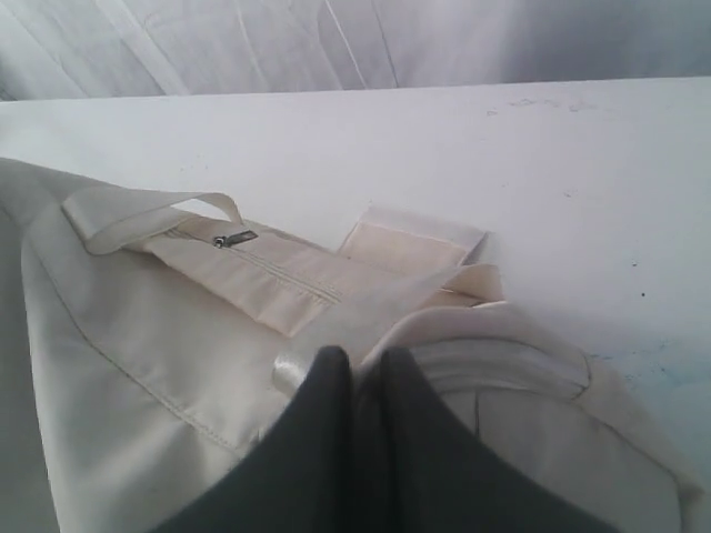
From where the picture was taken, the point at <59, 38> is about 37 inches away.
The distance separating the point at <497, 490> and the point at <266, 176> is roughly 21 inches.
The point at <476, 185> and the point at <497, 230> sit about 2 inches from each other.
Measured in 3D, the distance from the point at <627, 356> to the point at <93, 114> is 31 inches.
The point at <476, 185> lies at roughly 19 inches from the camera.
